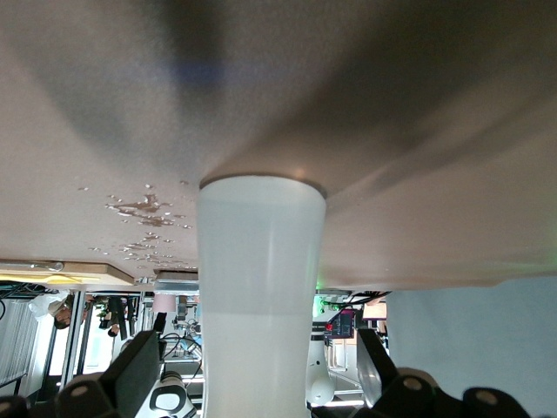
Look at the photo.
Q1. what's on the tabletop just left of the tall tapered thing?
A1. there's a small spill of liquid droplets on the tabletop next to it.

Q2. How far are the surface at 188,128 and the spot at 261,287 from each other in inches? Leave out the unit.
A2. 3.0

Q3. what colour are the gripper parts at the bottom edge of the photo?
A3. the gripper parts are mostly black.

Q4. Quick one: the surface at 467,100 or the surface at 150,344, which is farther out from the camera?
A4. surface at 150,344

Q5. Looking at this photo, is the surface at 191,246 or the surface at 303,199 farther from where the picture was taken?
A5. surface at 191,246

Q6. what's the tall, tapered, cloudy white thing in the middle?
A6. looks like a plastic cup

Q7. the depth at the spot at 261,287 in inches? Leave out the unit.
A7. 6.0

